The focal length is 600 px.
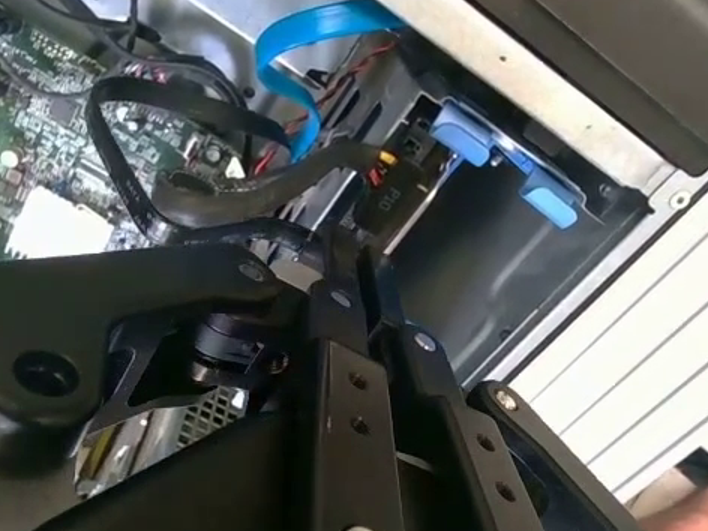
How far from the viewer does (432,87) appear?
157mm

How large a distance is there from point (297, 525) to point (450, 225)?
20.8 centimetres

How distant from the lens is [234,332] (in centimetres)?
10.6

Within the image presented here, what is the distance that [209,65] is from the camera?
0.279 meters

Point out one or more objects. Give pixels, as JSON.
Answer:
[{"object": "thin blue wire", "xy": [294, 32]}]

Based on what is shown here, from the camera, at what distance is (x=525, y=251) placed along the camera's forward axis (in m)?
0.207

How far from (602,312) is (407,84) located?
0.867 feet

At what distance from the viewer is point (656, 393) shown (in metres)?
0.408

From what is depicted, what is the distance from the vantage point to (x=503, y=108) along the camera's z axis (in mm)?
160

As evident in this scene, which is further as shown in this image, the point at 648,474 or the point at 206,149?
the point at 648,474

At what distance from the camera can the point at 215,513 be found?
69mm

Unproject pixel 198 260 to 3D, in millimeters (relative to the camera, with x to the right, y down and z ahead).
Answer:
(-28, -1, 107)

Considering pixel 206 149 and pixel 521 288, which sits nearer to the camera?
pixel 521 288

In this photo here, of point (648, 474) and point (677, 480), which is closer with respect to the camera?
point (648, 474)

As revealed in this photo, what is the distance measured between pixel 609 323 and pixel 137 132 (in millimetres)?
300

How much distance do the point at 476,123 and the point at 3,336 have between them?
0.126 m

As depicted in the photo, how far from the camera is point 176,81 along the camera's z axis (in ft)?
0.937

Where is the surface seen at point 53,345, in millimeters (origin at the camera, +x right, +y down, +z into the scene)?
(-37, 10, 72)
